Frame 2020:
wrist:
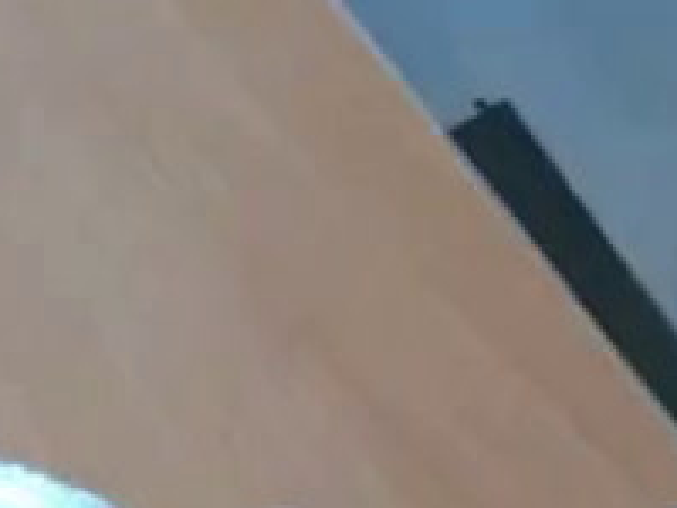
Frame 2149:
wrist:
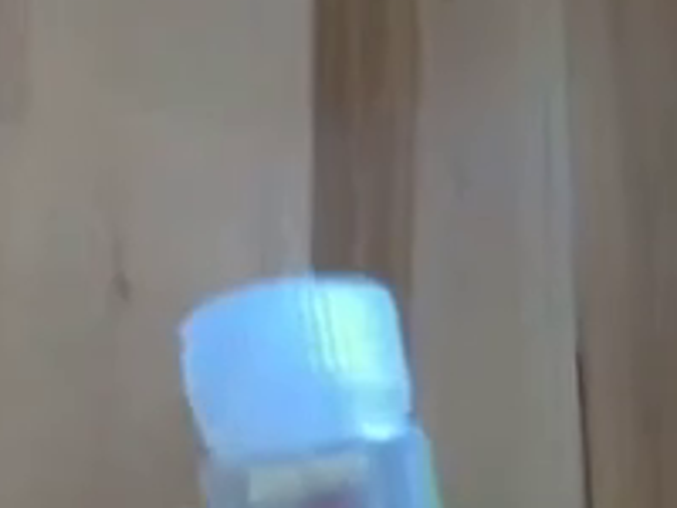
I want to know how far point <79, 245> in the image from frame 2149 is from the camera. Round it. 18 cm
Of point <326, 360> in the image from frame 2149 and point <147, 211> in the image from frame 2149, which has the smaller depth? Point <326, 360> in the image from frame 2149
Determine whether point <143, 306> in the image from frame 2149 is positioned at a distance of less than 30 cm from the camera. Yes
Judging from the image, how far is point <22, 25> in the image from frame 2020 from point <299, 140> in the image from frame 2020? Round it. 5 cm
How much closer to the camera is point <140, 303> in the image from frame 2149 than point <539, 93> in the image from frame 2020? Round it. 113 cm
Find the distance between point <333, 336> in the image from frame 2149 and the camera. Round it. 15 cm
